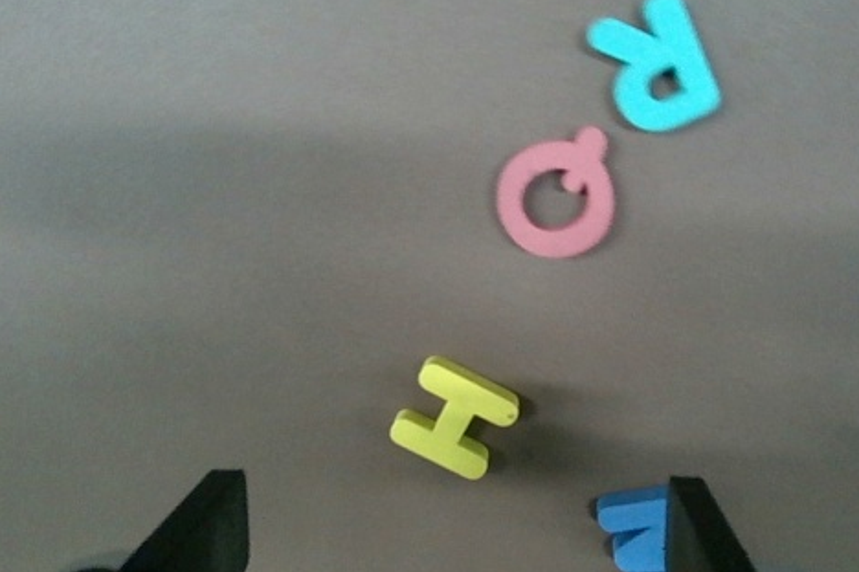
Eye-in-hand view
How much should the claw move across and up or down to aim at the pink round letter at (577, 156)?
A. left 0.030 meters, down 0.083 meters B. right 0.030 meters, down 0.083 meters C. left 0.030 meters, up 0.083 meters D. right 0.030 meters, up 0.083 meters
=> D.
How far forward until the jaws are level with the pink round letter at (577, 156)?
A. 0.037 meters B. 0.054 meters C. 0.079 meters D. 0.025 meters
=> A.
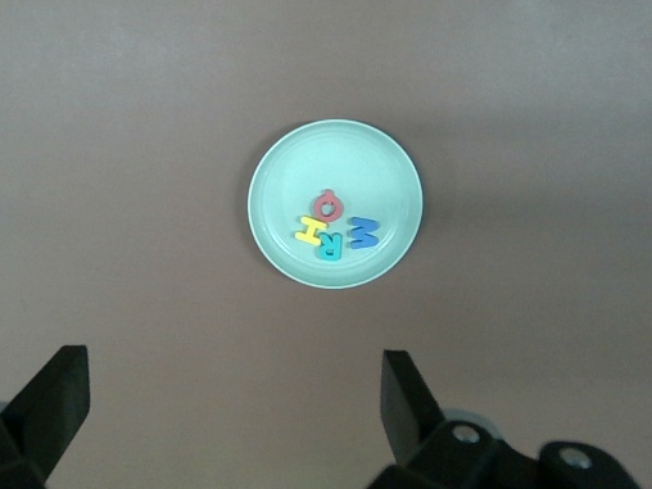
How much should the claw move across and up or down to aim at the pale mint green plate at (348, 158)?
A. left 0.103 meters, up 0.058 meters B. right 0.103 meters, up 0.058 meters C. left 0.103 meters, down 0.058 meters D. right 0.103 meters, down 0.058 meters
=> B.
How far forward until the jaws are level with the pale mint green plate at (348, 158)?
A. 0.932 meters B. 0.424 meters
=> B.
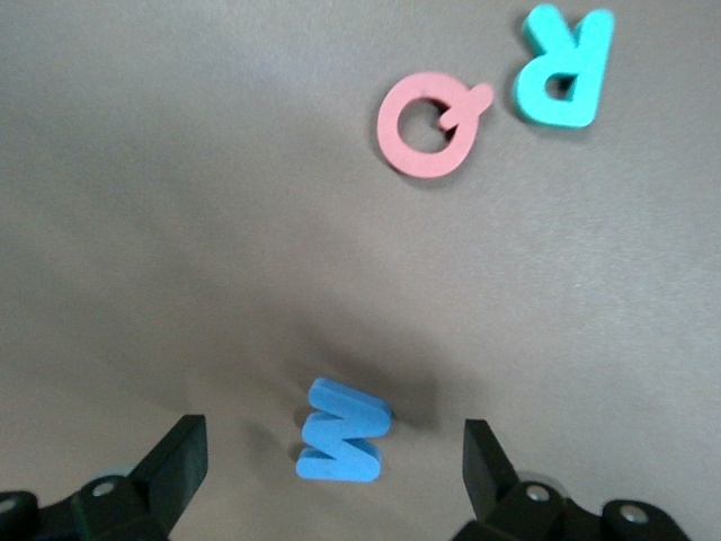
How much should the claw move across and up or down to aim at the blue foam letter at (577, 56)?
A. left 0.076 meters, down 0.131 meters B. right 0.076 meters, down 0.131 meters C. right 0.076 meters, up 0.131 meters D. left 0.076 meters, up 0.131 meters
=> C.
